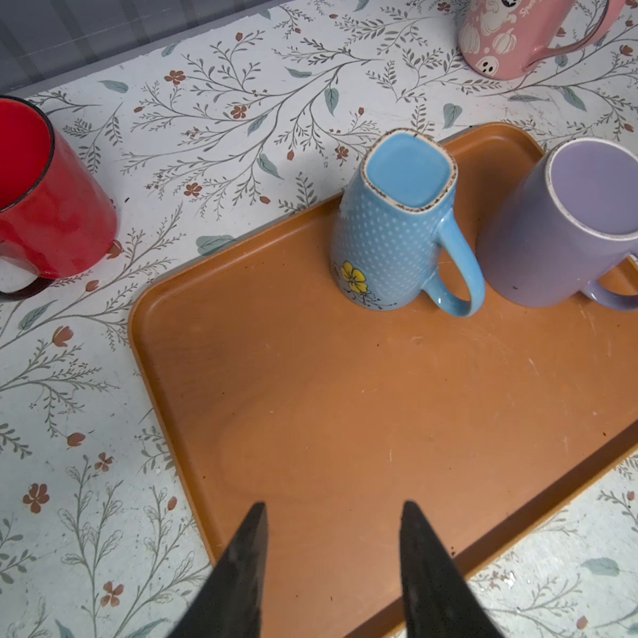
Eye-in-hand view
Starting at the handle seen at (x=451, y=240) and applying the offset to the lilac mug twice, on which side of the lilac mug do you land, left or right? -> right
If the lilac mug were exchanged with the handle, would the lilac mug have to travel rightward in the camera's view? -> no
